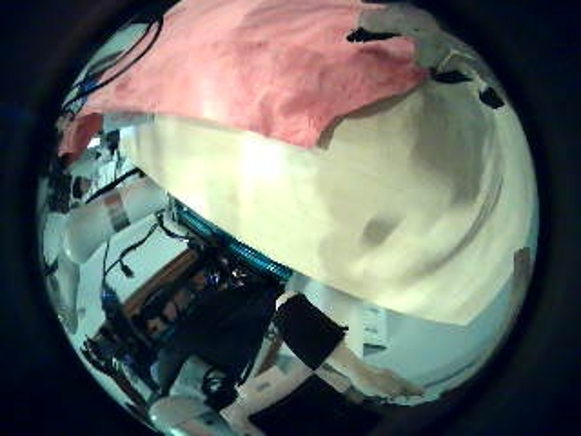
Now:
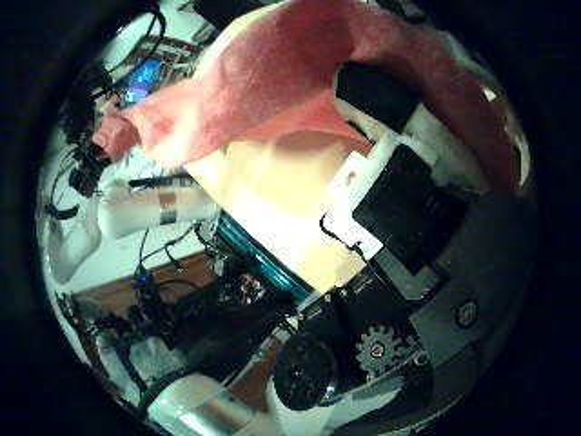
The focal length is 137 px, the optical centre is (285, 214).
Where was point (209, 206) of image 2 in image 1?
[160, 193]
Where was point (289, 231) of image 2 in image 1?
[229, 189]
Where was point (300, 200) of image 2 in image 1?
[228, 134]
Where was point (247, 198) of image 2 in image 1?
[177, 164]
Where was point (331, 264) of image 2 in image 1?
[303, 226]
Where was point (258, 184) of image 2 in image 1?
[181, 139]
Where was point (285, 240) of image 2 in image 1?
[229, 205]
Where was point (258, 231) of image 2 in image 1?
[199, 203]
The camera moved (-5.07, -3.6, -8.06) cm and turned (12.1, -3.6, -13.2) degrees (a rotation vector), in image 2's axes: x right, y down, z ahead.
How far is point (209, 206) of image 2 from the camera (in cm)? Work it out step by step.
In image 1: (160, 193)
Lens distortion: too large to triangulate
Depth by eye ≈ 36.1 cm
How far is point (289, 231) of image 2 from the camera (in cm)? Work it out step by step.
In image 1: (229, 189)
Lens distortion: small
Corrected for the turn = (229, 189) rotated by (-12.1, 3.6, 13.2) degrees = (244, 208)
Disparity in x = 244 − 289 = -45 px
Pixels from centre = 244 − 285 = -41 px
Depth = (focal length × move right − pixels from centre × move ahead) / disparity = (137 × (-5.07) − (-41) × (-8.06)) / (-45) = (-694.59 − 330.46) / (-45) = -1025.05 / (-45) = 22.8 cm
